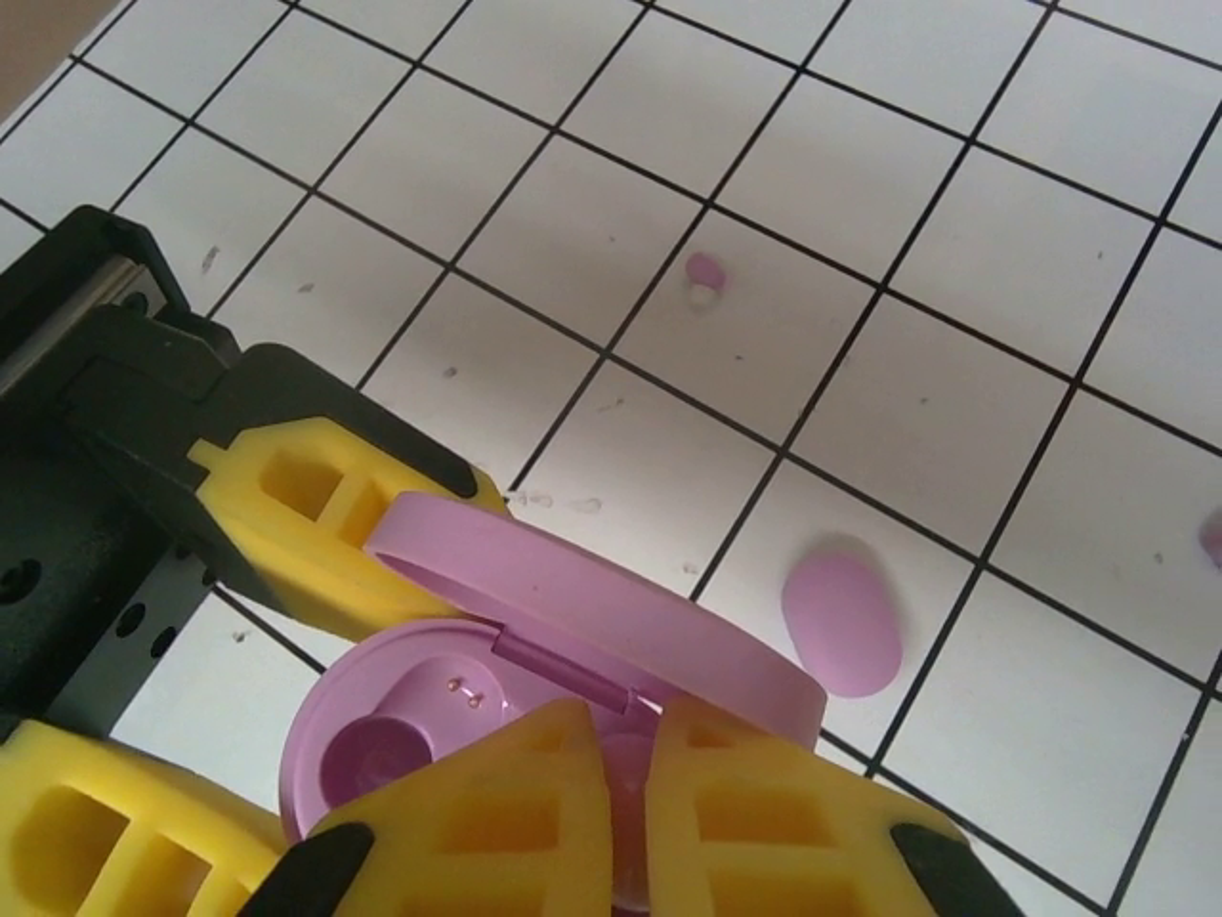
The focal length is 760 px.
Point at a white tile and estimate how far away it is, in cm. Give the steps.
Position in the image: (1041, 730)
Opposite edges: (992, 834), (1099, 637)
Span in the image = √((1099 - 992)² + (834 - 637)²) = 224 px
Real span ≈ 9.4 cm
Distance = focal length × real span / span in the image = 760 × 9.4 / 224 = 31.9 cm
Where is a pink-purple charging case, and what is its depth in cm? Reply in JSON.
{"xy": [569, 625], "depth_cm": 7.8}
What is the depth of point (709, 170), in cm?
40.3
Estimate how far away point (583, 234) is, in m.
0.399
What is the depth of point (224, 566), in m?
0.131
